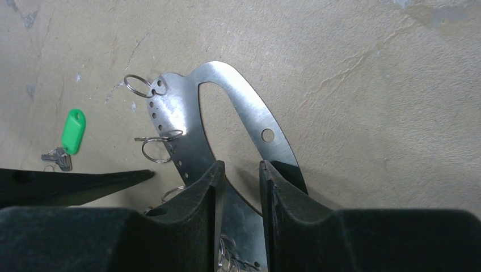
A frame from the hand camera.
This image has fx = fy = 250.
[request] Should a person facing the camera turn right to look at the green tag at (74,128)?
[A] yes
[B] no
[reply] A
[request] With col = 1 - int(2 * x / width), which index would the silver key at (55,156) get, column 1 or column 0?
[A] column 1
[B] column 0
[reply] A
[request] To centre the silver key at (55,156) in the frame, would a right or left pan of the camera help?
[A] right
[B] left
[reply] B
